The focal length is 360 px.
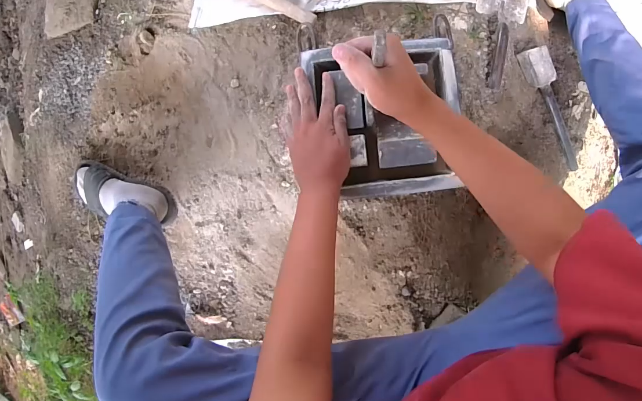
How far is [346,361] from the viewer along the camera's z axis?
0.443 metres

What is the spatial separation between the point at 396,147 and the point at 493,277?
38.0 centimetres

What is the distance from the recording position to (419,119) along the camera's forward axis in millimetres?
363

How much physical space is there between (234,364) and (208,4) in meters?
0.664

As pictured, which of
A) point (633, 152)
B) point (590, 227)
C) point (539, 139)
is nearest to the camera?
point (590, 227)

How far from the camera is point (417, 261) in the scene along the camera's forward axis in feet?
2.185

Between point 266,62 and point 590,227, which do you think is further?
point 266,62

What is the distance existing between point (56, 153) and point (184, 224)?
0.425 m

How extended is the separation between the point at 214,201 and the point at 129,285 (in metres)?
0.321

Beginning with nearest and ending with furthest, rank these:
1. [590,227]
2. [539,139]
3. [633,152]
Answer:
1. [590,227]
2. [633,152]
3. [539,139]

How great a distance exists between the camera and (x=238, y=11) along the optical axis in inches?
24.94

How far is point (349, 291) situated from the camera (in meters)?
0.715

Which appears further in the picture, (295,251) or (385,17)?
(385,17)

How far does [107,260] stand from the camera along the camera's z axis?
488 mm

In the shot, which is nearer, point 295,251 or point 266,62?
point 295,251

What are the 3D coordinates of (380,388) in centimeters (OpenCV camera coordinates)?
(6.7, 24.6, 41.4)

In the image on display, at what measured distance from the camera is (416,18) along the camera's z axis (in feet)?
1.990

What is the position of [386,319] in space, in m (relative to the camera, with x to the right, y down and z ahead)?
(0.128, 0.250, 0.705)

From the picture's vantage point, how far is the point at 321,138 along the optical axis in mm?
519

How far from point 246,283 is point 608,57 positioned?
32.77 inches

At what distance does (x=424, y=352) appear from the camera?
0.452m

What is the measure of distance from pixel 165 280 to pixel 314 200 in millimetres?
279

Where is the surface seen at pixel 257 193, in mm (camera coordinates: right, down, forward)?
(-129, -13, 717)
